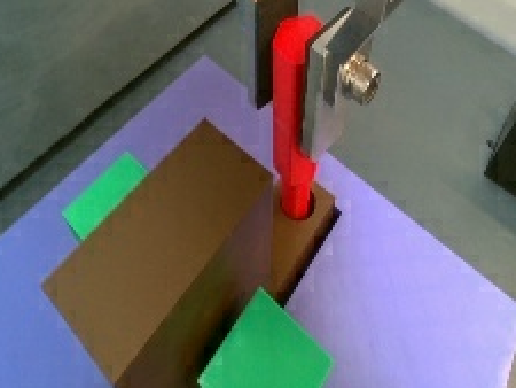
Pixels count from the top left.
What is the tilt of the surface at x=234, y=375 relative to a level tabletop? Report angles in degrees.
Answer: 4
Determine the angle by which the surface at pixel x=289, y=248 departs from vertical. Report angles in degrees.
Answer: 89
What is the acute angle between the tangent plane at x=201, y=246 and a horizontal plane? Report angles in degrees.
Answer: 1
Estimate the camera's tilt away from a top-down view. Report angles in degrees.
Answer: 37
